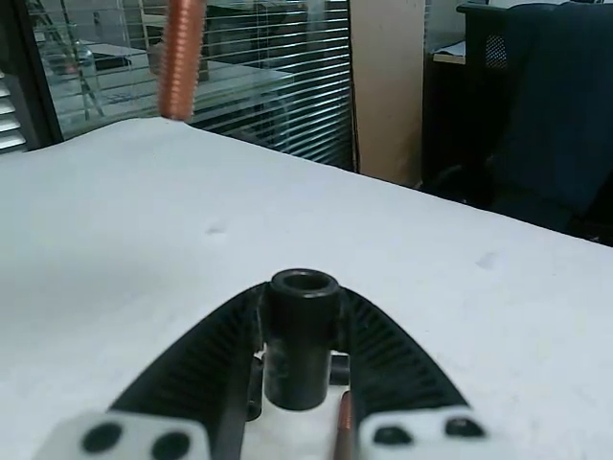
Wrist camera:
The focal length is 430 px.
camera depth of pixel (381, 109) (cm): 89.9
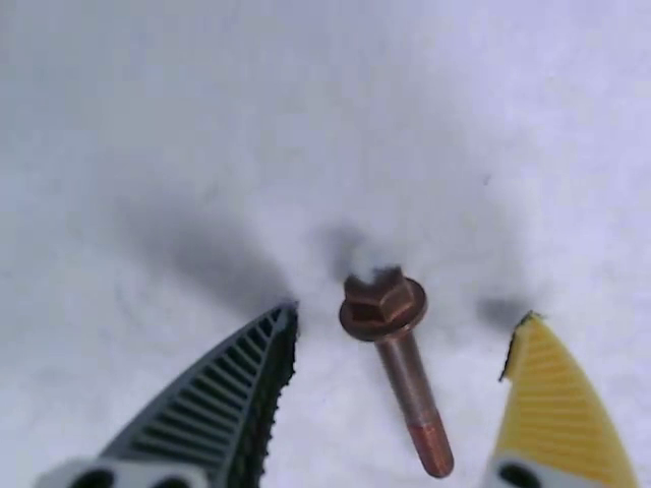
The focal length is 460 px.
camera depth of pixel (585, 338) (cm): 11.1
